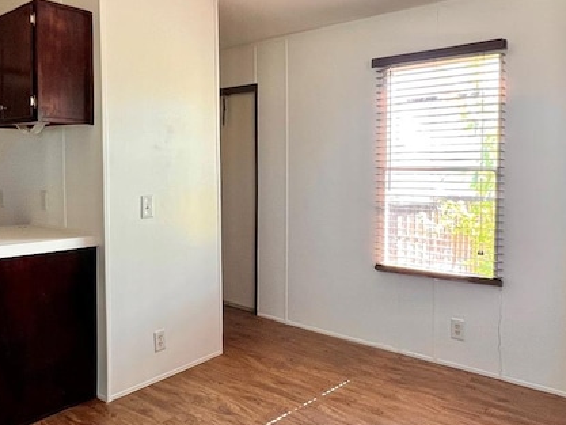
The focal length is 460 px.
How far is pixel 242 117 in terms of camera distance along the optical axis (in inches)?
167

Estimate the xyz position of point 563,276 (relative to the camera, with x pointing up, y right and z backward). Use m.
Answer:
(-0.36, 1.59, -2.73)

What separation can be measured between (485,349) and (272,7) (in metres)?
2.69

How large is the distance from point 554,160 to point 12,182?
3547mm

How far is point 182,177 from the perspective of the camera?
2.94 meters

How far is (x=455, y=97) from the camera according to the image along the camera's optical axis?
2.96 meters

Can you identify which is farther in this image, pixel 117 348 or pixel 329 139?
pixel 329 139

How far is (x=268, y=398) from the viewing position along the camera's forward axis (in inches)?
106

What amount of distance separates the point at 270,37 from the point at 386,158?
4.93 ft

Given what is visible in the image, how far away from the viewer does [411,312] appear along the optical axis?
329 centimetres

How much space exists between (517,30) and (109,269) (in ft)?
9.03

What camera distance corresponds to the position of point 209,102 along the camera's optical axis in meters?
3.11

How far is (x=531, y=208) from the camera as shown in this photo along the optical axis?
2793 millimetres

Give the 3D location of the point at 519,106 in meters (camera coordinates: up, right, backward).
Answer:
(0.63, 1.40, -2.78)

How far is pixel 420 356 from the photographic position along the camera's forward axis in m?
3.28

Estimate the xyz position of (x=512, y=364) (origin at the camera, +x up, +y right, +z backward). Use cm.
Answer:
(-91, 138, -293)

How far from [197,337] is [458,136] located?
2.15 metres

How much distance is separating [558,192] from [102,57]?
2658mm

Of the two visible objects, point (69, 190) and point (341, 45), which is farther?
point (341, 45)

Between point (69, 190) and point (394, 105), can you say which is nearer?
point (69, 190)

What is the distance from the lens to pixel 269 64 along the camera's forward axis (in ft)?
12.9
